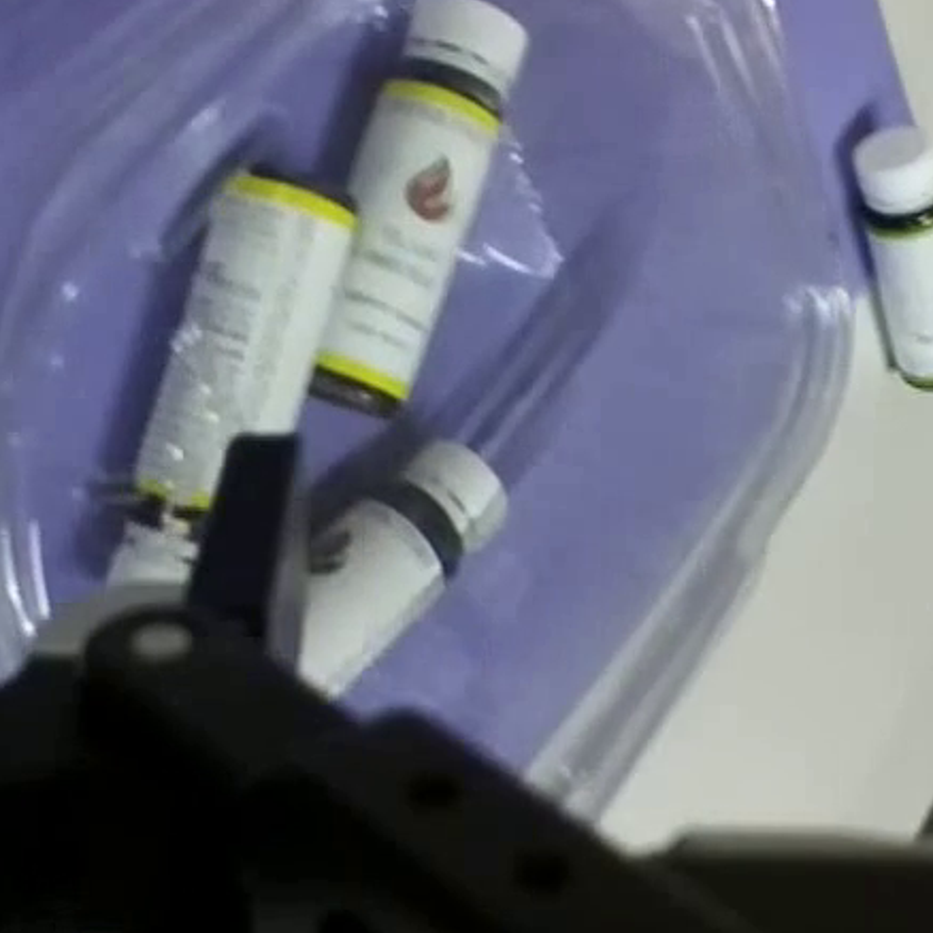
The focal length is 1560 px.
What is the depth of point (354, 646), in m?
0.290
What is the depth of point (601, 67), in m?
0.358
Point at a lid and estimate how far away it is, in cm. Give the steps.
Location: (463, 33)
Edge pixels: (409, 14), (521, 61)
Size in pixels = sqrt((521 - 409)^2 + (61 - 14)^2) = 121 px
Physical size: about 2.3 cm
Distance = focal length * physical size / size in pixels = 1560 * 2.3 / 121 = 29.7 cm
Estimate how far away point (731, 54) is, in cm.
39.4
